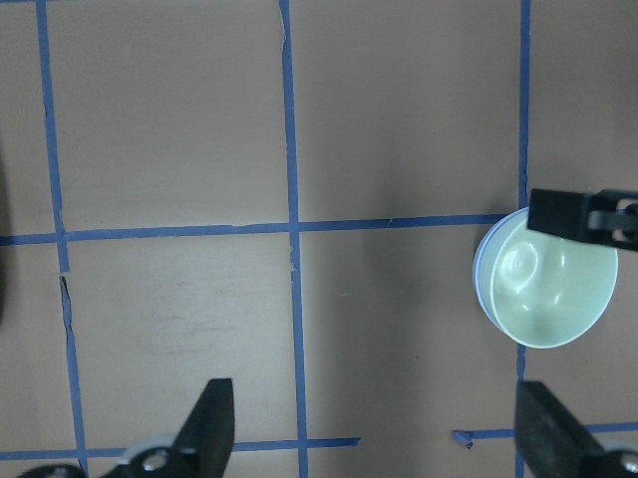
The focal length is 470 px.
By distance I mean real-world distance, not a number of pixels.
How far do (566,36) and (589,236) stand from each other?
27.0cm

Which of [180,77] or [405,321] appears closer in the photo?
[180,77]

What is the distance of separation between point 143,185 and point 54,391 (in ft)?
0.815

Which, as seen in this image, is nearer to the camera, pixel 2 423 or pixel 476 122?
pixel 476 122

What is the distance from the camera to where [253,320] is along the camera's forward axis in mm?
496

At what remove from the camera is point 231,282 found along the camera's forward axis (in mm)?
490

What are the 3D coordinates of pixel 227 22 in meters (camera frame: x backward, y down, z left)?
(-0.454, -0.210, 0.097)

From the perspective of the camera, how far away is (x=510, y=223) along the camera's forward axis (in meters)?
0.431

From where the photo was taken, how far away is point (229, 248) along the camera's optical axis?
485 mm

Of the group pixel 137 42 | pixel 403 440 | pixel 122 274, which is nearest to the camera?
pixel 137 42

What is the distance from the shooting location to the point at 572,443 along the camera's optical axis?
0.356 ft

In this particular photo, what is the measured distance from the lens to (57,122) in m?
0.466

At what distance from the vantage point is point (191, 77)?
46.1 centimetres

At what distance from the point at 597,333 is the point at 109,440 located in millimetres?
551

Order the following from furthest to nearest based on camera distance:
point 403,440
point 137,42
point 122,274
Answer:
point 403,440 > point 122,274 > point 137,42

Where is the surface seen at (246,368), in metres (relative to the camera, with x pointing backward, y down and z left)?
(-0.504, 0.142, 0.087)

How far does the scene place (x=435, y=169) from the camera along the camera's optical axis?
0.479m

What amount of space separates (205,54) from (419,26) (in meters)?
0.211

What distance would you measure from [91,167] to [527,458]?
471 mm

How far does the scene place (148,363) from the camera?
0.502 metres

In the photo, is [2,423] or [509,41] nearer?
[509,41]

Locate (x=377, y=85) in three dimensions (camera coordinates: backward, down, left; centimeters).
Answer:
(-46.5, -15.2, -5.0)

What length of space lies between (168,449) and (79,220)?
447 mm
